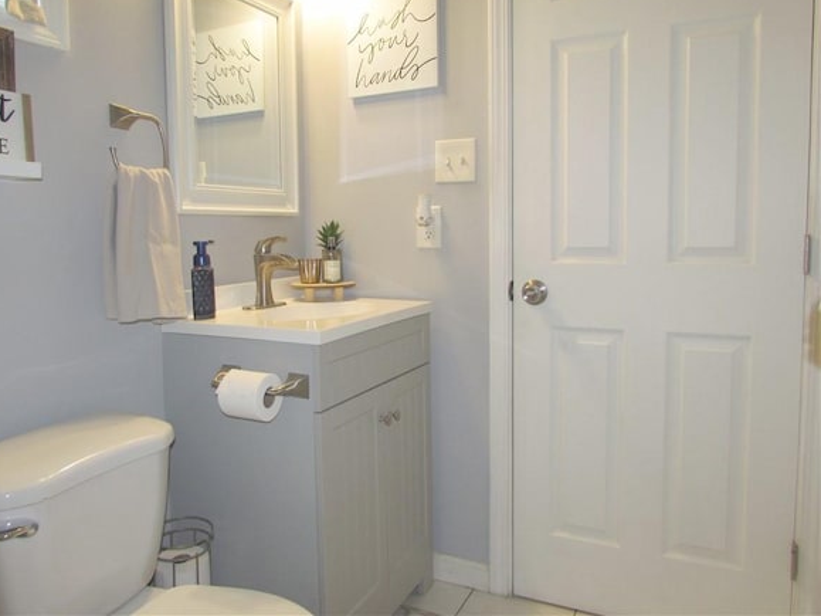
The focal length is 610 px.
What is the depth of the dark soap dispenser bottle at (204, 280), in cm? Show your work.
Edges: (201, 240), (204, 319)
True size ~ 20.5 cm
Apparent size = sqrt((204 - 201)**2 + (319 - 240)**2) = 79 px
Depth = focal length * true size / apparent size = 610 * 20.5 / 79 = 158.3 cm
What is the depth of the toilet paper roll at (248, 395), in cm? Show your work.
Edges: (216, 397), (282, 397)
True size ~ 14.6 cm
Apparent size = 282 - 216 = 66 px
Depth = focal length * true size / apparent size = 610 * 14.6 / 66 = 134.9 cm
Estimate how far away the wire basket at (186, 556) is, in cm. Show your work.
Edges: (182, 516), (182, 585)
True size ~ 16.4 cm
Apparent size = 585 - 516 = 69 px
Depth = focal length * true size / apparent size = 610 * 16.4 / 69 = 145.0 cm
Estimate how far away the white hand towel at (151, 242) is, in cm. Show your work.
Edges: (139, 166), (147, 321)
True size ~ 35.4 cm
Apparent size = sqrt((147 - 139)**2 + (321 - 166)**2) = 155 px
Depth = focal length * true size / apparent size = 610 * 35.4 / 155 = 139.3 cm
